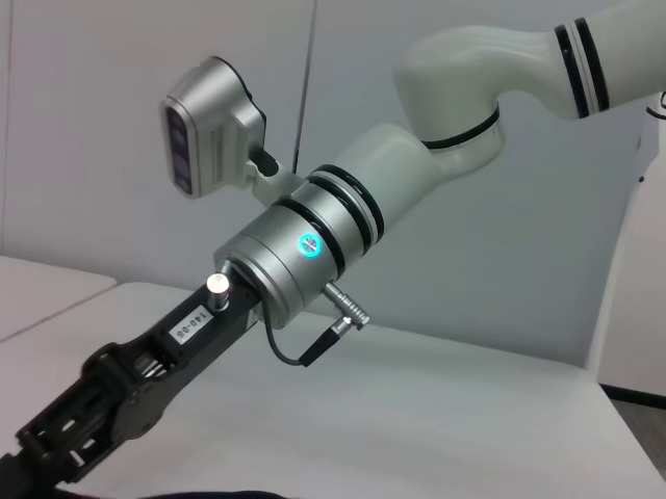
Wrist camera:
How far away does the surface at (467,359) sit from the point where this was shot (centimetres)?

Relative to the camera, the surface at (467,359) sits at a depth of 72.5 centimetres.

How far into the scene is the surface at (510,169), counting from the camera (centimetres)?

The surface at (510,169) lies at roughly 75.1 centimetres from the camera.

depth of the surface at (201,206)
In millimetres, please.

The depth of the surface at (201,206) is 814 millimetres.

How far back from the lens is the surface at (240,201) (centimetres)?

From the viewpoint of this photo, the surface at (240,201) is 80.7 centimetres away.

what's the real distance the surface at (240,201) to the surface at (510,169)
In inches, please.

The estimated distance from the surface at (510,169) to the surface at (240,201) is 13.1 inches.

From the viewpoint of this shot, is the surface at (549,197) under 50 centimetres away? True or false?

false

